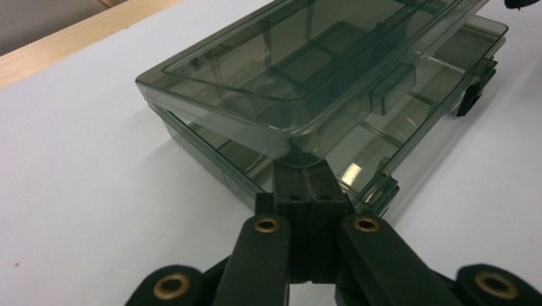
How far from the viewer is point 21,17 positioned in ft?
5.557

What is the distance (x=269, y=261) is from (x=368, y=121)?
0.546 feet

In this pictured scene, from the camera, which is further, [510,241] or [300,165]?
[510,241]

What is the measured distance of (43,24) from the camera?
1.637 m

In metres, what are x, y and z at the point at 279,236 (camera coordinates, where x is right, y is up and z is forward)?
(0.002, -0.019, 0.069)

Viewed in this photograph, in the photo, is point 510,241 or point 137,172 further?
point 137,172

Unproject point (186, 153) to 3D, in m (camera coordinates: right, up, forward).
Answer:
(-0.056, 0.000, 0.200)

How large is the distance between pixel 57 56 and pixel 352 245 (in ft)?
1.194

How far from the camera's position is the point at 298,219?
79 millimetres

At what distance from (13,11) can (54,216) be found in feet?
7.299

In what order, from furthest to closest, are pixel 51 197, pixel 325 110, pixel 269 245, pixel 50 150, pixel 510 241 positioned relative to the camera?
pixel 50 150
pixel 51 197
pixel 510 241
pixel 325 110
pixel 269 245

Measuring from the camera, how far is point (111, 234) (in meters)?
0.168

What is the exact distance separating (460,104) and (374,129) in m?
0.059

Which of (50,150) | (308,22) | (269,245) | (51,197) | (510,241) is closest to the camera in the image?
(269,245)

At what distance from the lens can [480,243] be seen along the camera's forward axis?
0.154 m

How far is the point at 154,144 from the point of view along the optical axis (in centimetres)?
20.7

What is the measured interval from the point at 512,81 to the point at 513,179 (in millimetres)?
94

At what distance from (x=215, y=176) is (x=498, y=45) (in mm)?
198

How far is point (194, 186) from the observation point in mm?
185

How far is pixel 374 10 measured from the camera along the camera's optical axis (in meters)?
0.238

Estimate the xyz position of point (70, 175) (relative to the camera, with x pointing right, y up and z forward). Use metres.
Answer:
(-0.131, -0.014, 0.195)

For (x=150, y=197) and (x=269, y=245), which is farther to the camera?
(x=150, y=197)

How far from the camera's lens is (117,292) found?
149 mm
